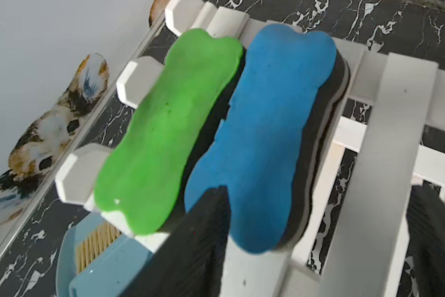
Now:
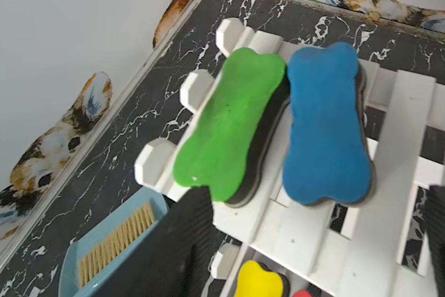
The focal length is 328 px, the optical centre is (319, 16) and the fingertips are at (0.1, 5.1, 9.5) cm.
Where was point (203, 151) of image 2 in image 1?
[131, 165]
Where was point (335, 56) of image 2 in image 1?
[306, 38]
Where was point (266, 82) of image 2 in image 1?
[218, 74]
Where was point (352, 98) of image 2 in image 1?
[309, 101]
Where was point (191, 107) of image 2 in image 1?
[132, 103]
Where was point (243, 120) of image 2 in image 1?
[183, 125]
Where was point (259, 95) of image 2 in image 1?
[207, 91]
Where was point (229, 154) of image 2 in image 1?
[162, 169]
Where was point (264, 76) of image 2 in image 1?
[216, 66]
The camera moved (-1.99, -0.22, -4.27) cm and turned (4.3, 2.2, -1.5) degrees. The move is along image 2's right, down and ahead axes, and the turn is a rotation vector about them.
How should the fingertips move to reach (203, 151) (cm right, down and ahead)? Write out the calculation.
In image 1: (131, 165)
Lens distortion: small
Corrected for the turn = (131, 165) rotated by (-4.3, -2.2, 1.5) degrees = (102, 194)
Disparity in x = 102 - 203 = -101 px
Pixels from centre = 102 - 319 = -217 px
Depth = (focal length * move right - pixels from centre * move ahead) / disparity = (328 * (-1.99) - (-217) * (-4.27)) / (-101) = (-652.72 - 926.59) / (-101) = -1579.31 / (-101) = 15.6 cm
Right of the camera ~ -5.5 cm
Down from the camera ~ 6.0 cm
Offset = (right, down, depth) - fingertips = (-5.5, 6.0, 15.6) - (0.1, 5.1, 9.5) = (-5.6, 0.9, 6.1) cm
Is that point where the fingertips would close? no
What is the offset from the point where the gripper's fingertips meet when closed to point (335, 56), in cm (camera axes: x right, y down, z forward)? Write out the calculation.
In image 1: (306, 38)
Lens distortion: small
Corrected for the turn = (306, 38) rotated by (-4.3, -2.2, 1.5) degrees = (292, 62)
Disparity in x = 292 - 335 = -43 px
Pixels from centre = 292 - 319 = -27 px
Depth = (focal length * move right - pixels from centre * move ahead) / disparity = (328 * (-1.99) - (-27) * (-4.27)) / (-43) = (-652.72 - 115.29) / (-43) = -768.01 / (-43) = 17.9 cm
Right of the camera ~ 0.9 cm
Down from the camera ~ 2.0 cm
Offset = (right, down, depth) - fingertips = (0.9, 2.0, 17.9) - (0.1, 5.1, 9.5) = (0.8, -3.1, 8.4) cm
Is that point where the fingertips would close? no
